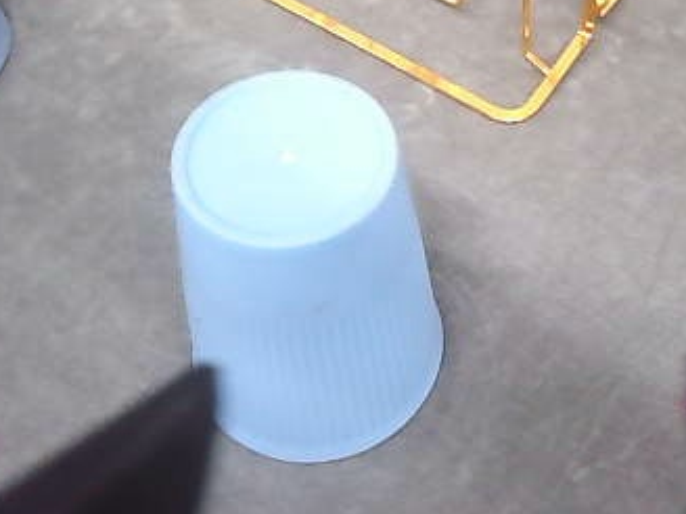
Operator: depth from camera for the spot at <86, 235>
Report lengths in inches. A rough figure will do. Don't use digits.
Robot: Fourteen inches
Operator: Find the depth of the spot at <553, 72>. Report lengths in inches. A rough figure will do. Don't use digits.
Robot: Fifteen inches
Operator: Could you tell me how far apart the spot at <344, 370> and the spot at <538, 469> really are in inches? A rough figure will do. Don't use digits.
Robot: Three inches
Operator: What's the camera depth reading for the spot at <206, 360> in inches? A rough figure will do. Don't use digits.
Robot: Eleven inches
